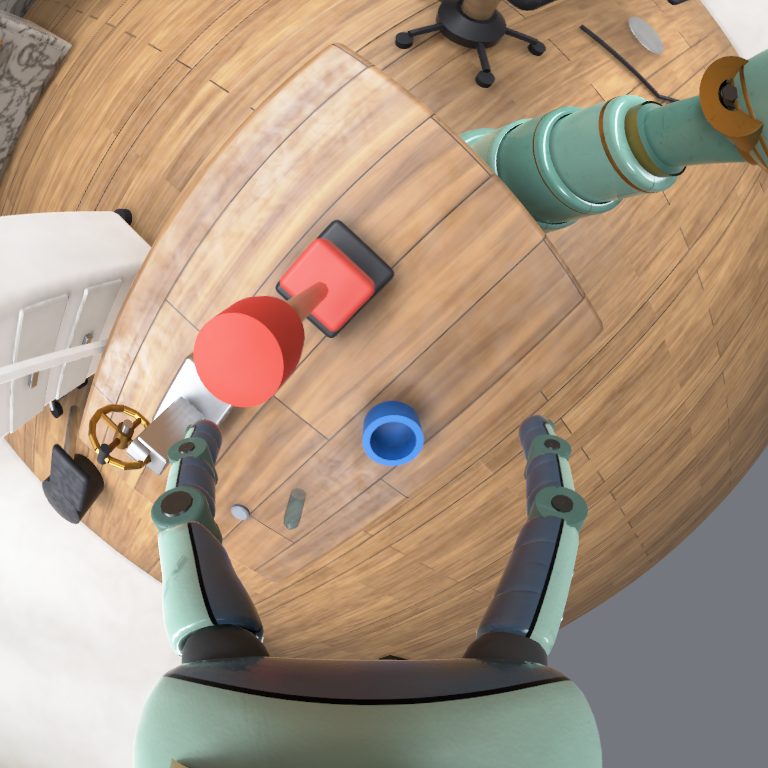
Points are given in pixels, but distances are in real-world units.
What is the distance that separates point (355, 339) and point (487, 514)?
158.3 cm

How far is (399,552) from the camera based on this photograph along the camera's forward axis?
182.3 centimetres

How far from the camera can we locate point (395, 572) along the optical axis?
1914 millimetres

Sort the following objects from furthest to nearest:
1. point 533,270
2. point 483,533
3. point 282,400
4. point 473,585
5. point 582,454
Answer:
point 473,585
point 483,533
point 582,454
point 282,400
point 533,270

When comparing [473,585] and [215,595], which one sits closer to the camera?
[215,595]

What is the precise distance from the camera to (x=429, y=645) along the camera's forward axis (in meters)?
2.511

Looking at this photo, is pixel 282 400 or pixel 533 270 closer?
pixel 533 270

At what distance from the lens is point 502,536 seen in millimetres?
1806

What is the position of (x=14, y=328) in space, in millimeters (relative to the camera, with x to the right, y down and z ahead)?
(-887, -133, 419)

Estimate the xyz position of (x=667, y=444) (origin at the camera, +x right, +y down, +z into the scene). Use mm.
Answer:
(1890, 403, 1598)

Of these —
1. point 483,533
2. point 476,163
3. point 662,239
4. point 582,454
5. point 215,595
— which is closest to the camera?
point 215,595

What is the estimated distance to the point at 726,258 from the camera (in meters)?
1.096

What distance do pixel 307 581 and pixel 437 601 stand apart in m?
0.990

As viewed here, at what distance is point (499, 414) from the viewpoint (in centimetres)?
57.3

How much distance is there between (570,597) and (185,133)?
166.26 inches

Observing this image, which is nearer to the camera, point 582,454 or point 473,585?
point 582,454

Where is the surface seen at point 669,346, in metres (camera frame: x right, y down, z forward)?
(1.568, -0.206, 1.324)

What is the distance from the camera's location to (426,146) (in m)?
0.393

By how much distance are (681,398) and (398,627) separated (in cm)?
276.9

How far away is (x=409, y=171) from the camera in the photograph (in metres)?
0.409

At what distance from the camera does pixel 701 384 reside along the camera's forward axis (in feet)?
4.684

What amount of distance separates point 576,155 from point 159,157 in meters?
1.497

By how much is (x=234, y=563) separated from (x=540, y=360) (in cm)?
228.6
